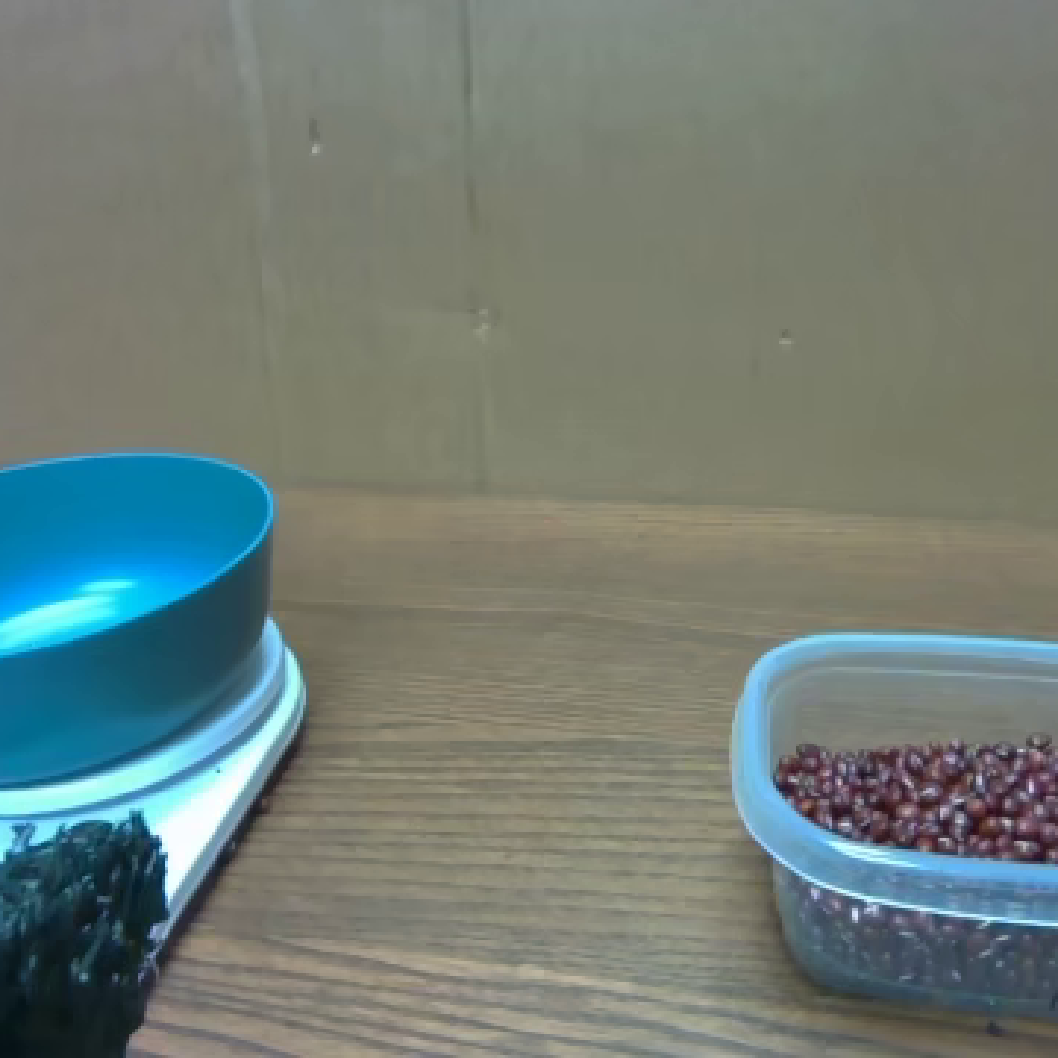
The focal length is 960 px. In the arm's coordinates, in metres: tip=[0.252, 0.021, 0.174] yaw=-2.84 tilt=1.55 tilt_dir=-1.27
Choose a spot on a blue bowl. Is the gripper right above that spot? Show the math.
Blue bowl: at (13, 621)
Going straight down, the gripper lands: below the image
Offset right in the image ~ -0.263 m
Offset up in the image ~ 0.271 m
Image right, in the arm's axes = (cos(yaw), sin(yaw)) = (cos(-2.84), sin(-2.84)) = (-0.955, -0.297)
Image up, in the arm's axes = (-sin(yaw), cos(yaw)) = (0.297, -0.955)
Move = offset right * image right + offset up * image up = -0.263 * (-0.955, -0.297) + 0.271 * (0.297, -0.955) = (0.332, -0.181) m
Target = tip + move = (0.252, 0.021) + (0.332, -0.181) = (0.584, -0.160) m
Distance to move = sqrt(0.332**2 + (-0.181)**2) = 0.378 m
Lined up (within 0.02 m)? 0.378 >= 0.02, so no
